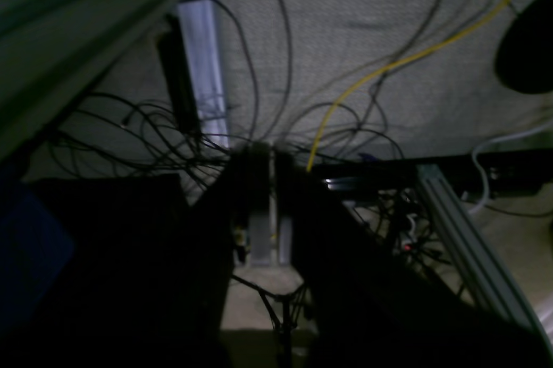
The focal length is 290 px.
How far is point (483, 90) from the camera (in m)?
0.597
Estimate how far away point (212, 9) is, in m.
0.482
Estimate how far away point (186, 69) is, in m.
0.558
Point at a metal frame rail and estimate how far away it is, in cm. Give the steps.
Pixel: (465, 241)
Endpoints: (464, 281), (499, 260)
Span in pixels = √((499 − 464)² + (281 − 260)²) = 41 px
Real span ≈ 7.4 cm
Depth = focal length × real span ÷ span in pixels = 290 × 7.4 ÷ 41 = 52.3 cm
